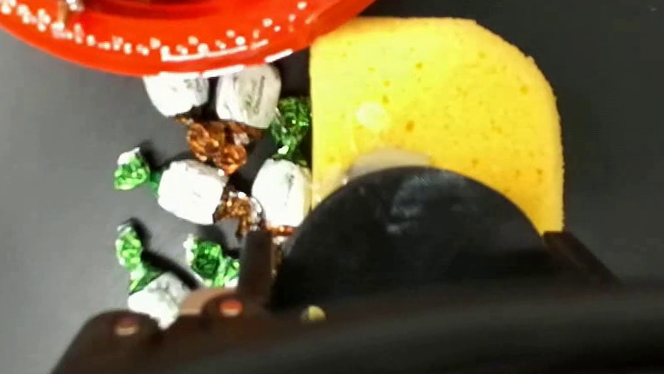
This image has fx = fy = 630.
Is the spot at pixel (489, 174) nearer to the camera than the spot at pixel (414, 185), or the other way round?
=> The spot at pixel (414, 185)
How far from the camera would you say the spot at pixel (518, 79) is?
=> Roughly 17.0 centimeters
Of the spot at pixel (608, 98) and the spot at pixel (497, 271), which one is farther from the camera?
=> The spot at pixel (608, 98)
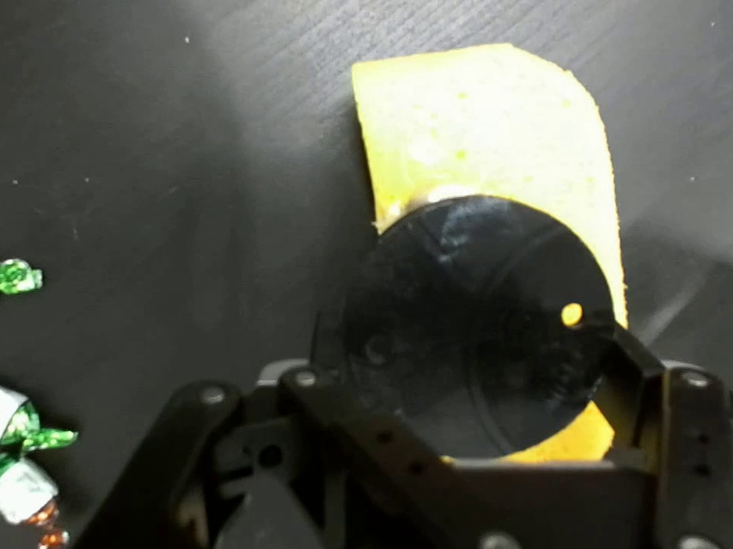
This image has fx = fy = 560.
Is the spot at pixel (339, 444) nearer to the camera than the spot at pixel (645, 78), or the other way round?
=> The spot at pixel (339, 444)
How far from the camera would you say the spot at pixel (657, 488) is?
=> Roughly 8.2 centimeters
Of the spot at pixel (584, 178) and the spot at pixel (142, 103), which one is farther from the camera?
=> The spot at pixel (142, 103)
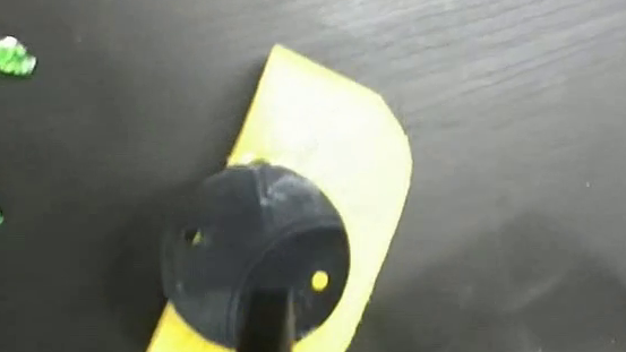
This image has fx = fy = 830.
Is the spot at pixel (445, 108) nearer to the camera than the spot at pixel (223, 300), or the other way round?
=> The spot at pixel (223, 300)
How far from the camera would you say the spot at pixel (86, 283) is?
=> Roughly 38.1 centimeters
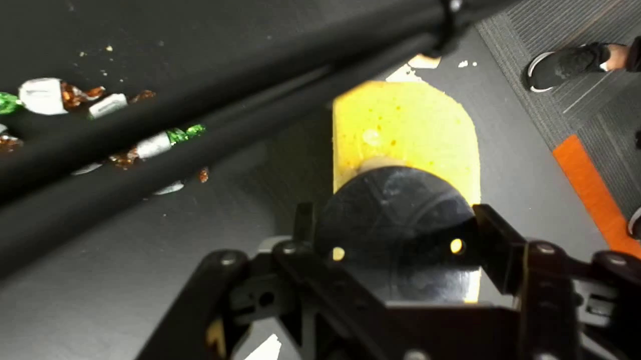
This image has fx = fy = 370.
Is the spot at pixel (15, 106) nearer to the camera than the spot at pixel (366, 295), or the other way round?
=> The spot at pixel (366, 295)
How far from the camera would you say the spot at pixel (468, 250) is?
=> Roughly 14.5 centimeters
